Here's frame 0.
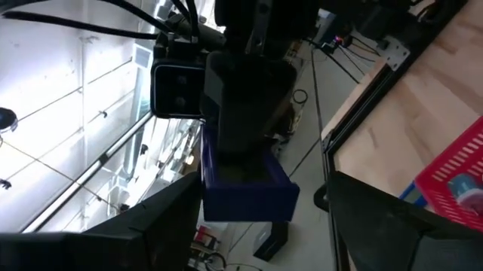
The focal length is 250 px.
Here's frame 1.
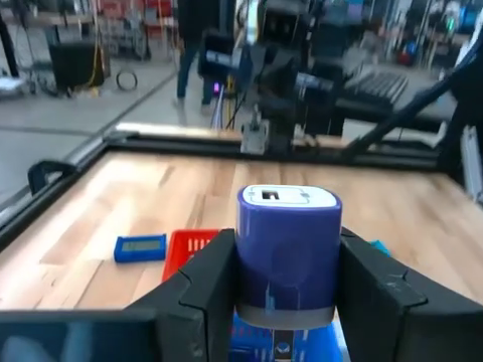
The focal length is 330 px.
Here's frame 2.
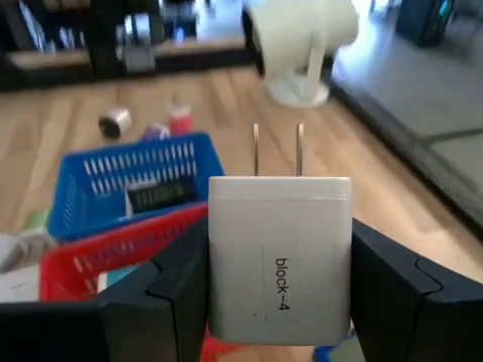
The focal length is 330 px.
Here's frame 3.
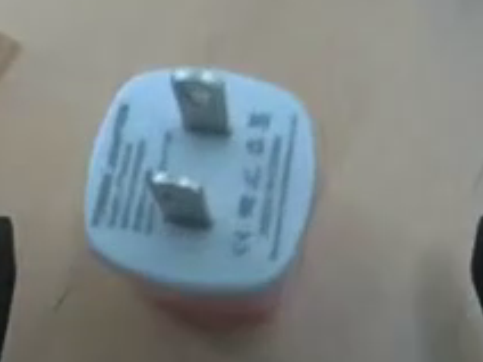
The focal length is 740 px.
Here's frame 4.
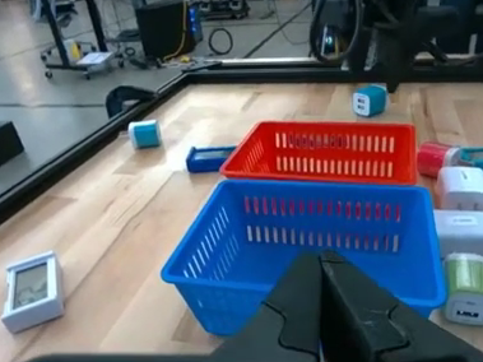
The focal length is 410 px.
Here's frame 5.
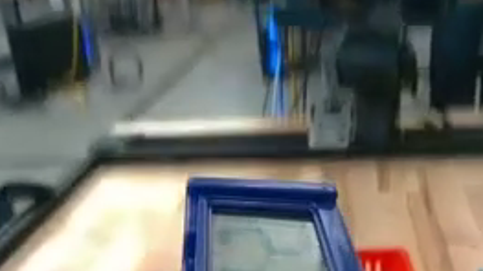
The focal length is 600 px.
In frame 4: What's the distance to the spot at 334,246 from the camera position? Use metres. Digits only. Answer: 0.315
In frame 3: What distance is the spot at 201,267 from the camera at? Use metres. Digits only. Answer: 0.098
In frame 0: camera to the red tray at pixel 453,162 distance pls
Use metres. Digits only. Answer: 0.307
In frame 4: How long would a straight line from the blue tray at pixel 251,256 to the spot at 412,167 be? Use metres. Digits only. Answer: 0.141
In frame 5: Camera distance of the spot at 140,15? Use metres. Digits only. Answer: 5.240
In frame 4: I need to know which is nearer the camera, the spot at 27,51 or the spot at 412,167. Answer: spot at 412,167
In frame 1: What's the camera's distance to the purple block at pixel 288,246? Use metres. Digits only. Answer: 0.082
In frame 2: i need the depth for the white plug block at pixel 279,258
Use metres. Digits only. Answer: 0.084
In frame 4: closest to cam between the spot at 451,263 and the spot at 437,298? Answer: spot at 437,298
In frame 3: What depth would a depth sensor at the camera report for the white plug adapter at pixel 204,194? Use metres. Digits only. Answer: 0.096
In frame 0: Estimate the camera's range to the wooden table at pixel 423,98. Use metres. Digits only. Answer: 0.470
